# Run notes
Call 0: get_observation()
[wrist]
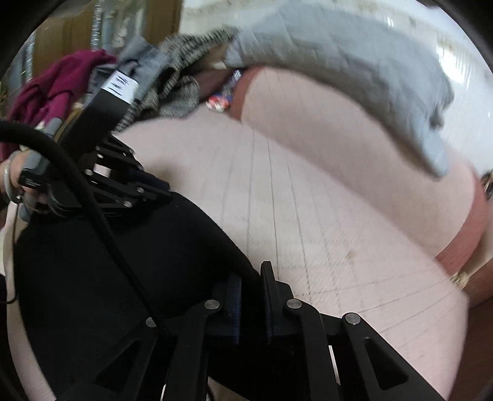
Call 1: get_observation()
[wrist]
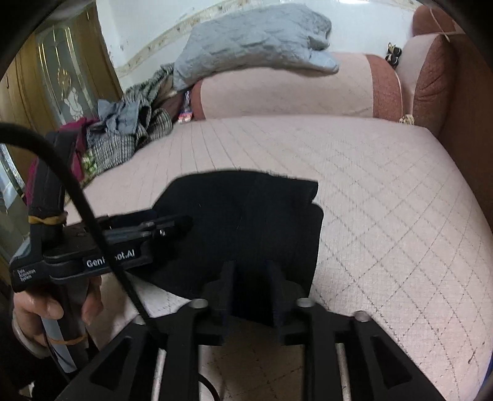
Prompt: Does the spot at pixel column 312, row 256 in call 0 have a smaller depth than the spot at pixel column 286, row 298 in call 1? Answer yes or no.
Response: no

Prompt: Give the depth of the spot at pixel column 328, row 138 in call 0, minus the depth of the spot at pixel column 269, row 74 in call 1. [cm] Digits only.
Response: -13.6

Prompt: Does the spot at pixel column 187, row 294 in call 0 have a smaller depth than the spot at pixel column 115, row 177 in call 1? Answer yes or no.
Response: yes

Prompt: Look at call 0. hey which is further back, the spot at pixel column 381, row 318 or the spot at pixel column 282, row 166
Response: spot at pixel column 282, row 166

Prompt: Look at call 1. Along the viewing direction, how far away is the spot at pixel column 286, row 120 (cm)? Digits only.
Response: 45.2

